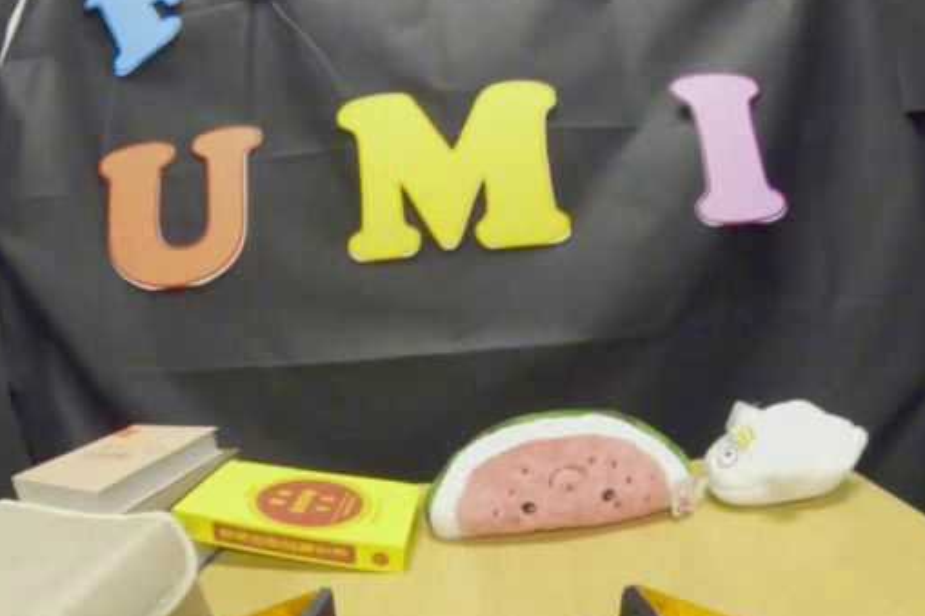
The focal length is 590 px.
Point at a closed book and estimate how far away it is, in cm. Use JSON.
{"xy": [119, 466], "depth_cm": 57.8}
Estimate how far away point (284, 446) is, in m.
0.926
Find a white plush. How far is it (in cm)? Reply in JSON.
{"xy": [780, 451], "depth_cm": 59.9}
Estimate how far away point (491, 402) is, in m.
0.920
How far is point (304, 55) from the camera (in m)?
0.899
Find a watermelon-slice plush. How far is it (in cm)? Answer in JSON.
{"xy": [556, 473], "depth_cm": 60.3}
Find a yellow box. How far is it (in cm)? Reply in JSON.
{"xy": [306, 515], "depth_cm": 57.5}
